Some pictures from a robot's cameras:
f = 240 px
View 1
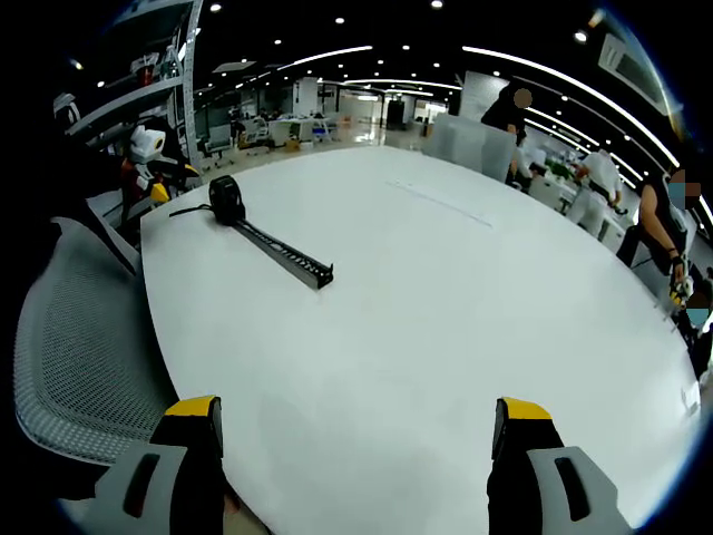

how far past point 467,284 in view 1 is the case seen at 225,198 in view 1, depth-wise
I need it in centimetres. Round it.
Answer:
around 6cm
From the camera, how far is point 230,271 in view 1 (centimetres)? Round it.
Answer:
around 28cm
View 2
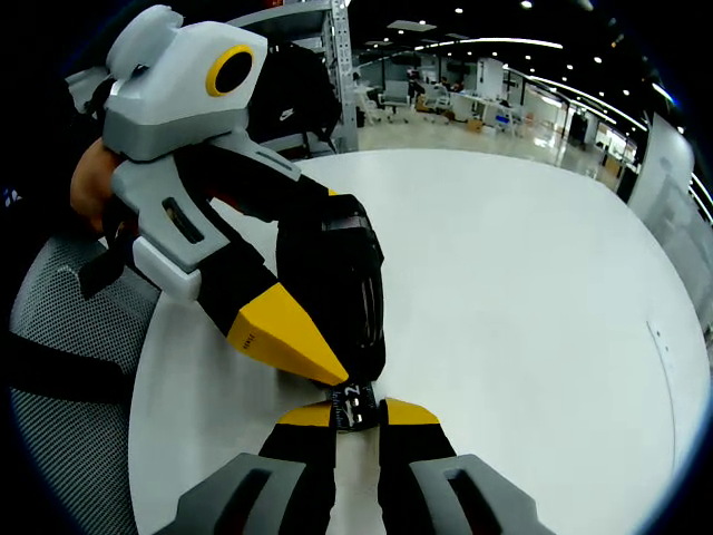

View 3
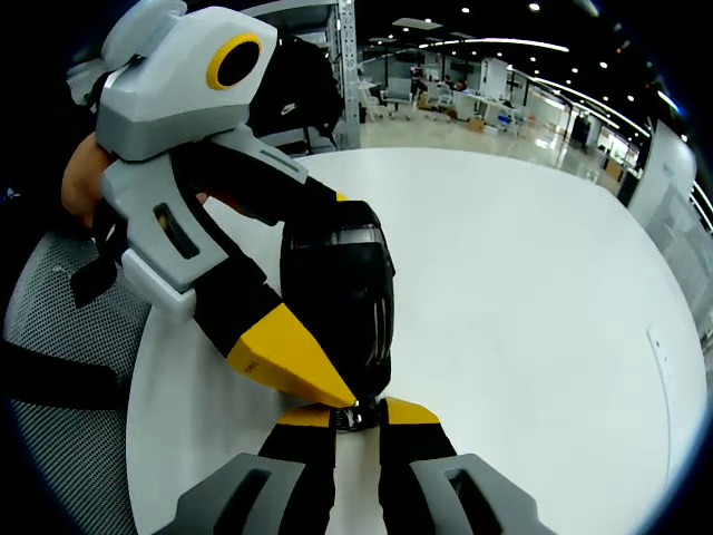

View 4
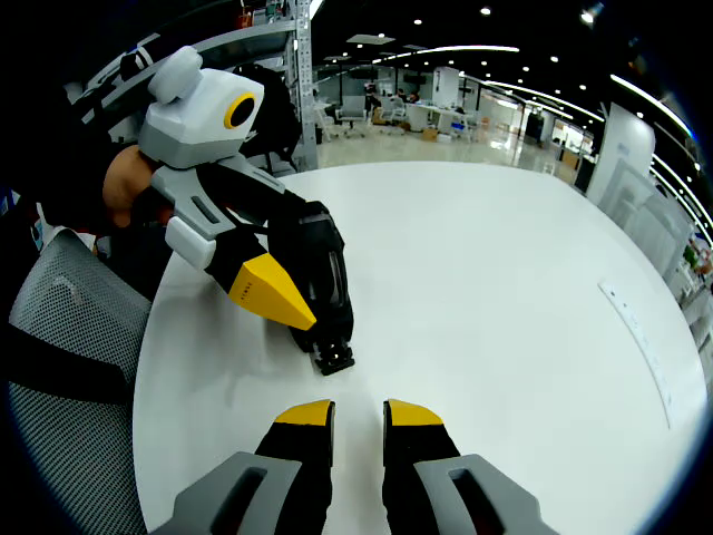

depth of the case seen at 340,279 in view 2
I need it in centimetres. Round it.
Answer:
around 8cm
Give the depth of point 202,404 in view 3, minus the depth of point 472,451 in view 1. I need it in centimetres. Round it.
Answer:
-2cm
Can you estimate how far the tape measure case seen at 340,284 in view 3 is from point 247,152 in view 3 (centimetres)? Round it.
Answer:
around 10cm
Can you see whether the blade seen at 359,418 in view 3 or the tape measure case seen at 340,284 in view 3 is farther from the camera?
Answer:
the blade
